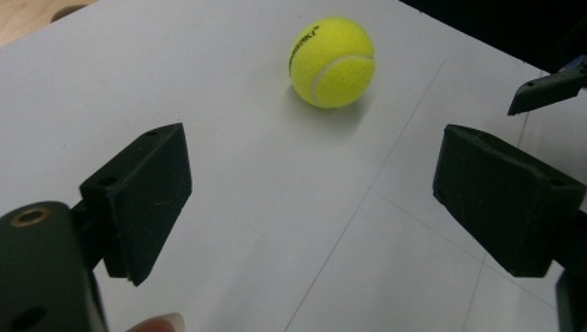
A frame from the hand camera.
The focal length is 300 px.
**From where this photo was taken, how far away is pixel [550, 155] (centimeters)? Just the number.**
26.9

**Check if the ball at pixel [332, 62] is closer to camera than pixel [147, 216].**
no

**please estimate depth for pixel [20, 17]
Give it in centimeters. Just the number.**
28.6

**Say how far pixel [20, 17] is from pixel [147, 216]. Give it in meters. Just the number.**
0.345

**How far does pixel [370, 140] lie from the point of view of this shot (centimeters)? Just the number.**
24.7

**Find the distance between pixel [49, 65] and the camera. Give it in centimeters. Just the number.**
23.3

